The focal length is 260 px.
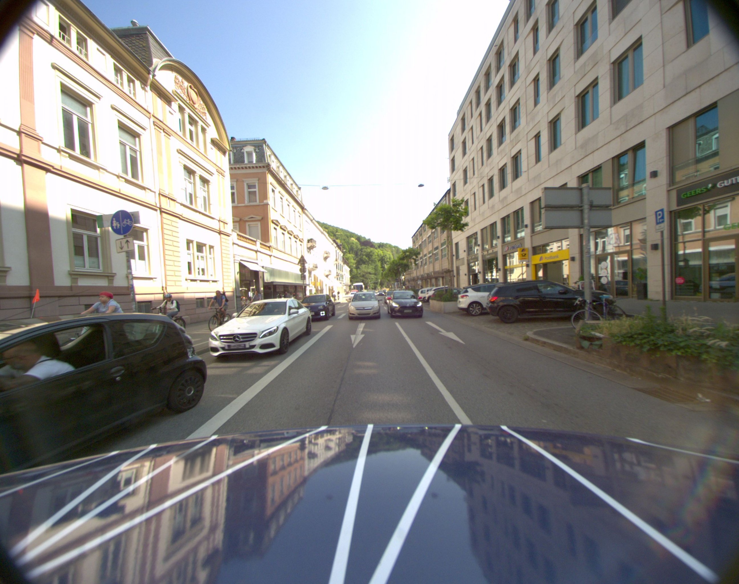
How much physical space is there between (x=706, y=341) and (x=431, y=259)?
54.2 m

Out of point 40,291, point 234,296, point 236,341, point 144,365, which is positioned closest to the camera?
point 144,365

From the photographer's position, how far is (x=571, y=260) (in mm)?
17029

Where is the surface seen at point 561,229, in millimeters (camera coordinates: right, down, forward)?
(5229, -1794, 7117)

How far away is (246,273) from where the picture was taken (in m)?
23.9

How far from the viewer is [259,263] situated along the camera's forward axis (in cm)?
2338

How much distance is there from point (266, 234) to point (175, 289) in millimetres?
14259

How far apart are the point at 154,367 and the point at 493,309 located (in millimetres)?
10502

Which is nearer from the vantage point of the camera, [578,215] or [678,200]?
[578,215]

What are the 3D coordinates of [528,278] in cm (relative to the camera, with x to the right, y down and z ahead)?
(1330, -141, 2196)

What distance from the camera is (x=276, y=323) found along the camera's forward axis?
7.06 m

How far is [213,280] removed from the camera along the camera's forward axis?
16770 mm

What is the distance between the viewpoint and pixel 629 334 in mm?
4983

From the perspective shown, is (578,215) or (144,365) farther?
(578,215)

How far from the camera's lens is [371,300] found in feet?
51.7

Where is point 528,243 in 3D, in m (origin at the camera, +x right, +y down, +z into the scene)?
(13.19, -4.30, 21.79)

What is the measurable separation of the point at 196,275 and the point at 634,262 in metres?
23.7

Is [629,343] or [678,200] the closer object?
[629,343]

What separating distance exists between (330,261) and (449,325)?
178 ft

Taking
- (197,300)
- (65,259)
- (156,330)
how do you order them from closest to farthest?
(156,330) < (65,259) < (197,300)

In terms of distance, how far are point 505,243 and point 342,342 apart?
908 inches

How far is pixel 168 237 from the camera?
1315cm

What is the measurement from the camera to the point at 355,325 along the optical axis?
40.8ft
